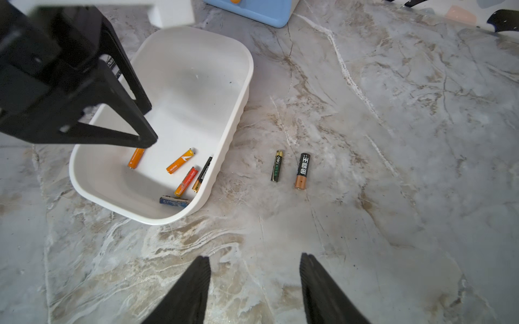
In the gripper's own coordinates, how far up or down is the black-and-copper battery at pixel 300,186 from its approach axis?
5 cm down.
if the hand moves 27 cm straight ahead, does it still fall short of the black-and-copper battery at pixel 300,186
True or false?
False.
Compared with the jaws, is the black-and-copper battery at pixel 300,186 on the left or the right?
Right.
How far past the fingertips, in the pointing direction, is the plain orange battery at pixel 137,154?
About 18 cm.
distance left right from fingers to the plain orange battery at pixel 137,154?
17 cm left.
